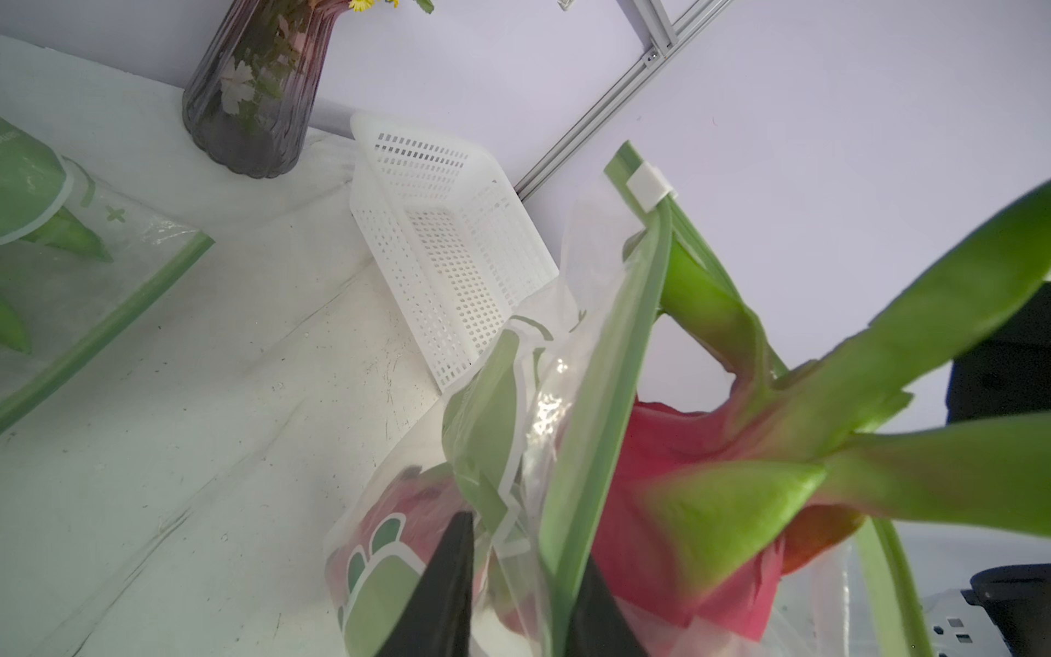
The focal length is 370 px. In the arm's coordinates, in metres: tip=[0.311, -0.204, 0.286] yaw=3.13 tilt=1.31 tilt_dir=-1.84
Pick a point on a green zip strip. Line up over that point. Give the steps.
Green zip strip: pixel (140, 295)
Where the gripper would land: (518, 532)
Gap right in the image: about -0.144 m
Gap up in the image: about 0.163 m
Image right, in the arm's axes = (cos(yaw), sin(yaw)) = (cos(3.13), sin(3.13)) = (-1.000, 0.012)
Image up, in the arm's axes = (-sin(yaw), cos(yaw)) = (-0.012, -1.000)
Move = gap right * image right + gap up * image up = -0.144 * (-1.000, 0.012) + 0.163 * (-0.012, -1.000) = (0.142, -0.165) m
New position = tip + move = (0.311, -0.204) + (0.142, -0.165) = (0.453, -0.369) m
Distance to move = sqrt(0.142^2 + (-0.165)^2) = 0.218 m
Lined up already (within 0.02 m)? 0.218 >= 0.02, so no
